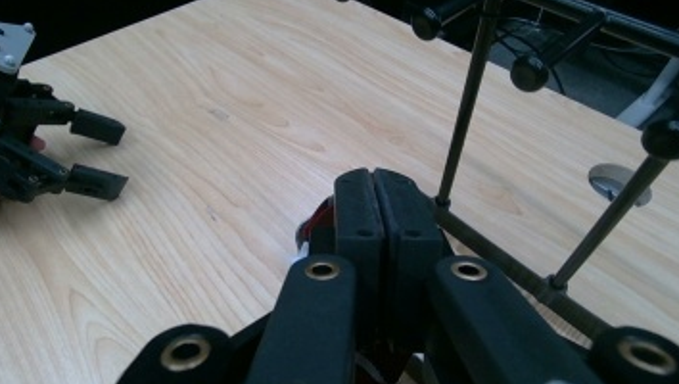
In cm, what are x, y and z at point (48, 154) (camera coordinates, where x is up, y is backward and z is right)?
(3.4, -37.6, -26.6)

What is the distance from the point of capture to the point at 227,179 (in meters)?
0.356

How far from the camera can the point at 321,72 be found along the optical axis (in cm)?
46.2

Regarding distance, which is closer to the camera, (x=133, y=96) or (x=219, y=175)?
(x=219, y=175)

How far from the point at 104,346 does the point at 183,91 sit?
0.271 meters

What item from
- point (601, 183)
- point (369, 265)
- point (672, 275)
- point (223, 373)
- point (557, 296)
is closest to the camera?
point (223, 373)

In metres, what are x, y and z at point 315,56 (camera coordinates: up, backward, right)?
(0.157, -0.481, -0.028)

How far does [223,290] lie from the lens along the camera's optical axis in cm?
28.7

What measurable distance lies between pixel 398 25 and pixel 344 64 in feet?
0.369

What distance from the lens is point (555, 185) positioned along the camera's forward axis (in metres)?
0.353

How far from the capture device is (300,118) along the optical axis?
409mm

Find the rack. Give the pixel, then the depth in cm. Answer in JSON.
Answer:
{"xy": [478, 83], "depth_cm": 21.8}

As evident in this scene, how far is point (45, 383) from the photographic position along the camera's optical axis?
0.813 ft

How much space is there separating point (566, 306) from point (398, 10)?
1.461 m

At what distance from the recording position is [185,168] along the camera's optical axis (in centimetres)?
36.5

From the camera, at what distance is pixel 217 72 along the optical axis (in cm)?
46.2

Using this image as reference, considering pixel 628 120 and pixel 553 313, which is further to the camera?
pixel 628 120

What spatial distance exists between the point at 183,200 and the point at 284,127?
0.119 meters
